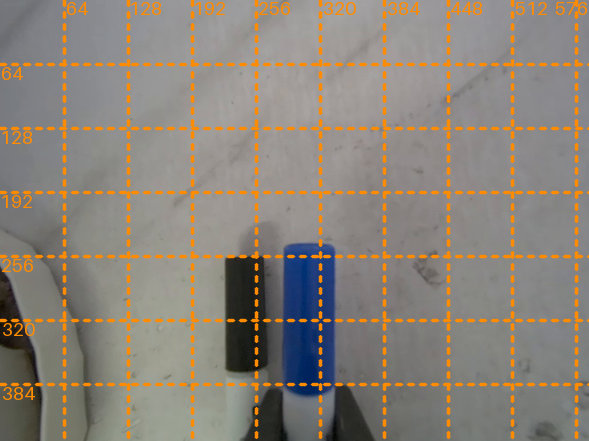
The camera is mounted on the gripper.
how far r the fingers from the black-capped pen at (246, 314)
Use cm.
3.0 centimeters
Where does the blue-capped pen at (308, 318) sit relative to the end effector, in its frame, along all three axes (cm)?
right: 0.2 centimeters, up: 3.3 centimeters, back: 0.1 centimeters
